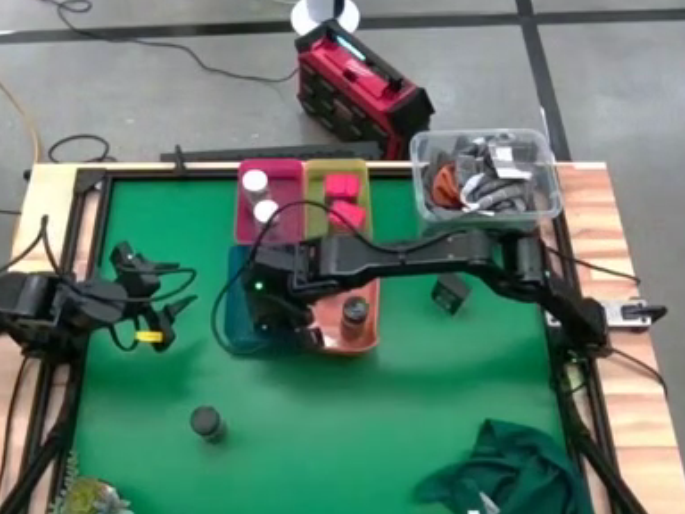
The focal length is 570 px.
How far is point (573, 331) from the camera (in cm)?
89.5
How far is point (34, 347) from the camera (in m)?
0.900
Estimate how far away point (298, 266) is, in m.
0.781
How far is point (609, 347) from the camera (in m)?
0.940
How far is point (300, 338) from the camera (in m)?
0.885
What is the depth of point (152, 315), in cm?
87.8
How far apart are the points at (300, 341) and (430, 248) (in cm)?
27.3
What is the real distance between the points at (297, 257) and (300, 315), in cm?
14.5
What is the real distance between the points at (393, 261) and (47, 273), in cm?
48.2
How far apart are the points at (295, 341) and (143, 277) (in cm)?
24.7
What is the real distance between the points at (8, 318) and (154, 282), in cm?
20.1
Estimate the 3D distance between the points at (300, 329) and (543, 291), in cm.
36.3
